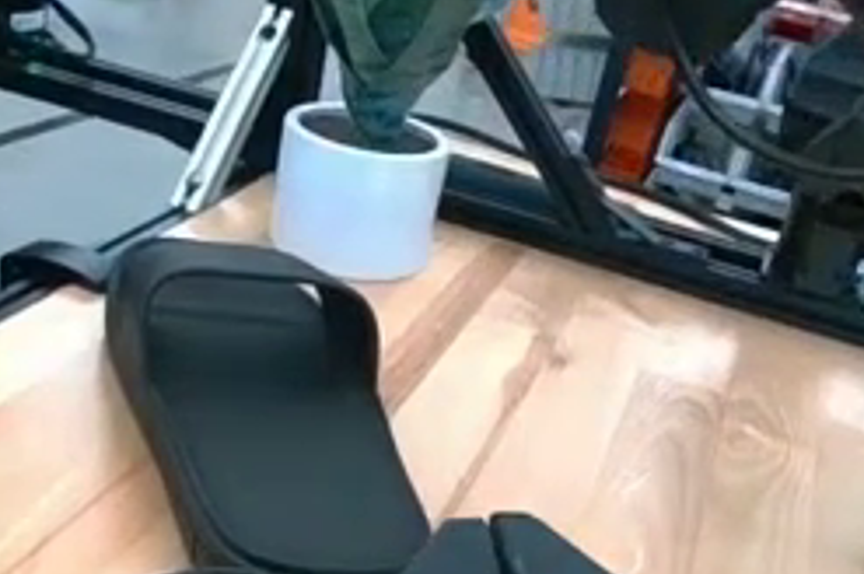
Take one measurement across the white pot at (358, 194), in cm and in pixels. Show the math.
Real span ≈ 8.9 cm
Opposite edges: (278, 178), (436, 209)
Span in pixels = √((436 - 278)² + (209 - 178)²) = 161 px
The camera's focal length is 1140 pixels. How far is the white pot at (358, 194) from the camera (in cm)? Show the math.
Depth = focal length · real span / span in pixels = 1140 · 8.9 / 161 = 63.0 cm
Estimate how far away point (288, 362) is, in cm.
47.5
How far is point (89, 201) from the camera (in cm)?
255.7
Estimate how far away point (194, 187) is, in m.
0.686
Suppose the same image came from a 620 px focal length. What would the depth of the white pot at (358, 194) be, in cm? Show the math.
Depth = focal length · real span / span in pixels = 620 · 8.9 / 161 = 34.3 cm
